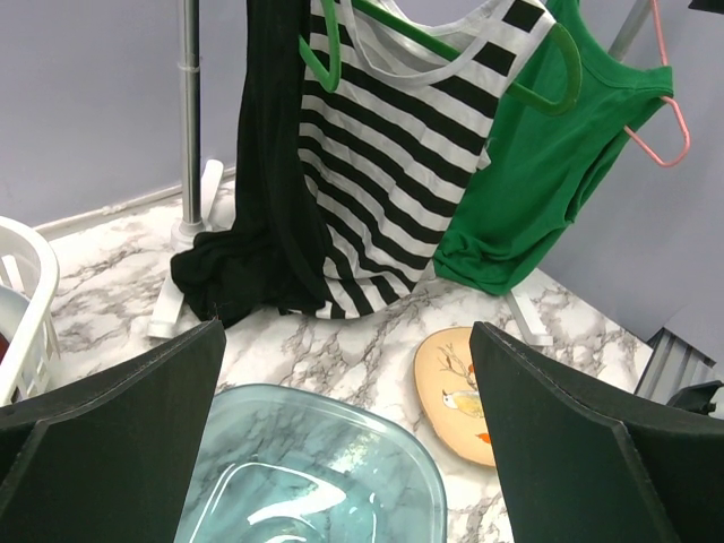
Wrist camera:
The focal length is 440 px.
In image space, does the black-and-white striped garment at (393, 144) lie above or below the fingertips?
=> The black-and-white striped garment at (393, 144) appears above the fingertips in the 2D image.
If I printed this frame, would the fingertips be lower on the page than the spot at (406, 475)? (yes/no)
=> No.
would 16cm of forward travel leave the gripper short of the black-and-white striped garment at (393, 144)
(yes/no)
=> yes
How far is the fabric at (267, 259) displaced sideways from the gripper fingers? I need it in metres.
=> The left-right offset of the fabric at (267, 259) with respect to the end effector is 0.112m left.
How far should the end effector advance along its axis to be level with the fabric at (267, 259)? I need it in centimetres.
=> The axial distance from the jaws to the fabric at (267, 259) is 28.1cm.
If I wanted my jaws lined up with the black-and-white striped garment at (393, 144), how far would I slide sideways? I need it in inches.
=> The lateral shift required before the jaws line up with the black-and-white striped garment at (393, 144) is 1.6in right.
